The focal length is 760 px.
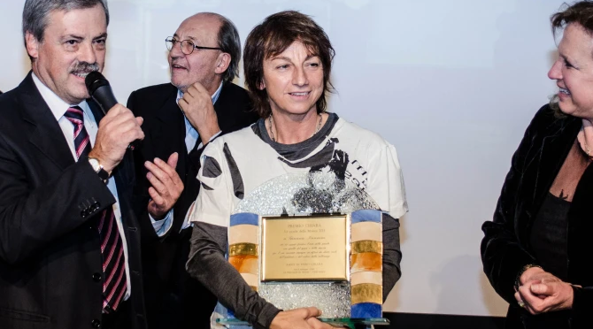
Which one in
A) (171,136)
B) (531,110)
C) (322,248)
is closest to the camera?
(322,248)

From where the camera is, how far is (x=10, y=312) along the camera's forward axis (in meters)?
2.24

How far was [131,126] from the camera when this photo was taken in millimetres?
2254

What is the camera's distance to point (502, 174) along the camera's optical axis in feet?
13.2

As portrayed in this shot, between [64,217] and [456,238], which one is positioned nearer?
[64,217]

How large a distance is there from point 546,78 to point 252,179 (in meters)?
2.34

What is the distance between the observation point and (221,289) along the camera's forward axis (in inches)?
83.1

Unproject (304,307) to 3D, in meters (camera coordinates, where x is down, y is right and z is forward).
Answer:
(0.39, 0.02, 2.06)

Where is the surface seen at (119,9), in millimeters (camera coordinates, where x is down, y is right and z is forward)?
(-840, -955, 4113)

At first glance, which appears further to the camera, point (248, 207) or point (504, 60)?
point (504, 60)

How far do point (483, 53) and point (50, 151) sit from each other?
2.43 m

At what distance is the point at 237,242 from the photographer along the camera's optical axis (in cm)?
213

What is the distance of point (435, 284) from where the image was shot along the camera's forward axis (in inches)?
161

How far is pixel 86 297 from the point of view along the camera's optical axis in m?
2.30

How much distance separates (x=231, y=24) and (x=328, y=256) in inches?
74.6

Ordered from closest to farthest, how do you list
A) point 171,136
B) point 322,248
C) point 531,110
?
1. point 322,248
2. point 171,136
3. point 531,110

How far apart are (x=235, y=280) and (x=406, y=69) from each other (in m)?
2.20

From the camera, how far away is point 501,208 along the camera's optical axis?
258cm

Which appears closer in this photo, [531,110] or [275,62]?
[275,62]

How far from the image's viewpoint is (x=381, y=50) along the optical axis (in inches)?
157

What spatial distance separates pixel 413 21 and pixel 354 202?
207 cm

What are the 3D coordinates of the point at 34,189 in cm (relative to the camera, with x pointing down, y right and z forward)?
(7, -77, 223)

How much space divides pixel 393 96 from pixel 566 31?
1709 mm
